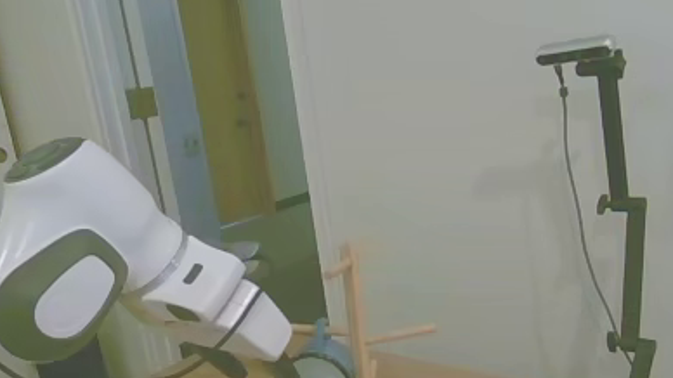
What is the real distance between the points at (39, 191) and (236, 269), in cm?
17.2
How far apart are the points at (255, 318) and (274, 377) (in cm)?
11.7
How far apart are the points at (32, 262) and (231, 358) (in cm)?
30.2
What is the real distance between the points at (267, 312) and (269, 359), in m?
0.079
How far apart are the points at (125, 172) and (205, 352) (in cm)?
25.2
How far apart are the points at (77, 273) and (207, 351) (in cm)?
24.6
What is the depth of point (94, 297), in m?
0.538
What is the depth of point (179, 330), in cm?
70.3
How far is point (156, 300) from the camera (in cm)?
60.1
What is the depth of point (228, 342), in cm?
66.1
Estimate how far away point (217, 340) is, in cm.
67.2
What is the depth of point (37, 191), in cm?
52.5
